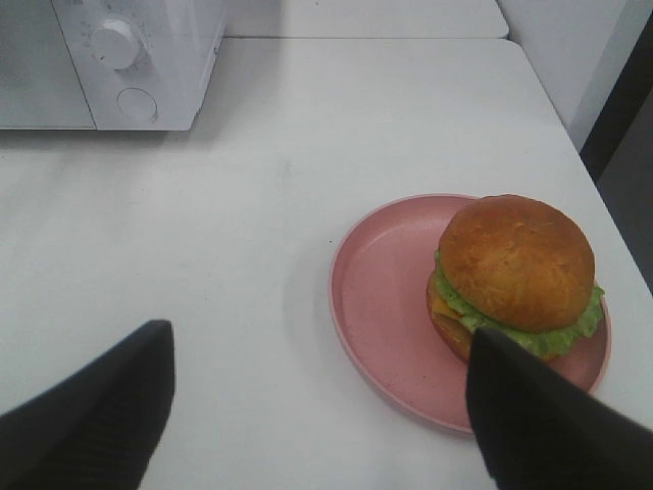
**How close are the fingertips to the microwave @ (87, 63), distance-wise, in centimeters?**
41.5 centimeters.

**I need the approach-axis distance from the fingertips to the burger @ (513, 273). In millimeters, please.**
188 millimeters.

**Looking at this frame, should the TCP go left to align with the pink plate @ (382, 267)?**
No.

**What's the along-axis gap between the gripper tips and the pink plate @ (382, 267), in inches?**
11.2 inches.

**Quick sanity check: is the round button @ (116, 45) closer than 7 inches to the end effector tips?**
No.

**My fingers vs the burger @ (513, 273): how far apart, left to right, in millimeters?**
122 millimeters right.

